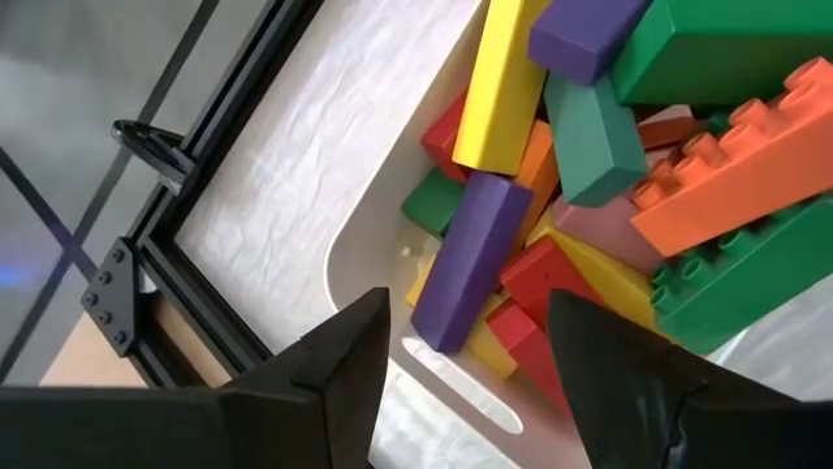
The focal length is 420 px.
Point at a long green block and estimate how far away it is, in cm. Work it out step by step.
Location: (600, 155)
Edges: (586, 86), (609, 200)
Apparent span = sqrt((609 - 586)^2 + (200 - 86)^2) = 116 px
True span: about 3.9 cm
Distance = focal length * true span / apparent span = 420 * 3.9 / 116 = 14.1 cm
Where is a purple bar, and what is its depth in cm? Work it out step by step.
Location: (473, 254)
Edges: (433, 347), (504, 178)
Apparent span = sqrt((504 - 433)^2 + (347 - 178)^2) = 183 px
True span: about 7.6 cm
Distance = focal length * true span / apparent span = 420 * 7.6 / 183 = 17.4 cm
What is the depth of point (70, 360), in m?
0.340
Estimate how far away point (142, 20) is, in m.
1.562
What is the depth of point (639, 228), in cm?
14.9
